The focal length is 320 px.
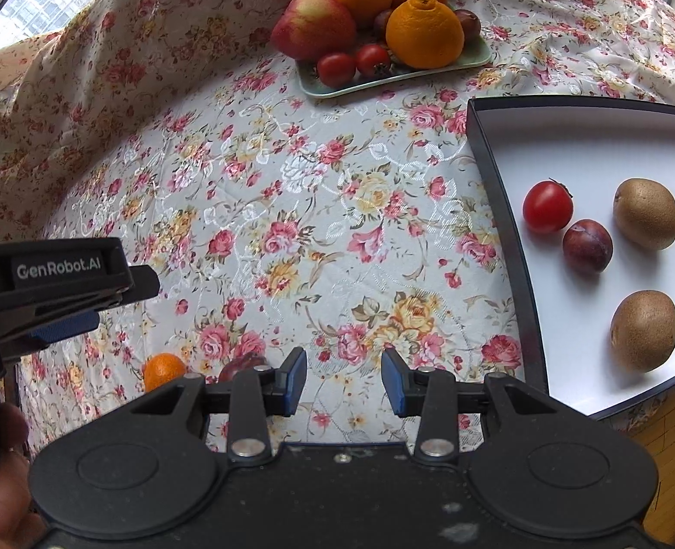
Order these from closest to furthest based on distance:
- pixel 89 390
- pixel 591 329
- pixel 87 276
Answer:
pixel 87 276 → pixel 591 329 → pixel 89 390

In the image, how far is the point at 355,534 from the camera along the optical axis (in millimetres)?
36

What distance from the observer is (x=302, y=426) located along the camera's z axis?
0.199 metres

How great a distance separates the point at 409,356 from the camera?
19.3 cm

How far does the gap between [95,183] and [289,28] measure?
312 mm

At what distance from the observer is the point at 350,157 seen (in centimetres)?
23.4

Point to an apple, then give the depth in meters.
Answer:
[312,27], 0.210 meters

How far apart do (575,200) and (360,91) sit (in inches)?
7.81

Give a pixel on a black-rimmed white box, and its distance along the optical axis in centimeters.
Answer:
(500, 200), 17.1 centimeters

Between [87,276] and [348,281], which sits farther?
[348,281]

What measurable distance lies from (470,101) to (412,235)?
10.0 centimetres

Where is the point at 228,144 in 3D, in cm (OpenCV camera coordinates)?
(-10.1, -12.1, 27.1)

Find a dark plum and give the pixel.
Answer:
(243, 366)

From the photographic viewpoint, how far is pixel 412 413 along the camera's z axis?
0.298 ft

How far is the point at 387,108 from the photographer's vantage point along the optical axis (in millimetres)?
239

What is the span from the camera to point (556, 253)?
0.180 meters

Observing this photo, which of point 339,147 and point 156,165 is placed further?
point 156,165

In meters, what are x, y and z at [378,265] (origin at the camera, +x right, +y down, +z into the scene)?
(0.027, -0.006, 0.211)

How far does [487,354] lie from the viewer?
0.593 feet

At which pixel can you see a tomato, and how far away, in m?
[547,206], 0.165 m

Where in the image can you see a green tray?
(331, 90)

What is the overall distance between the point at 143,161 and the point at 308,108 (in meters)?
0.199
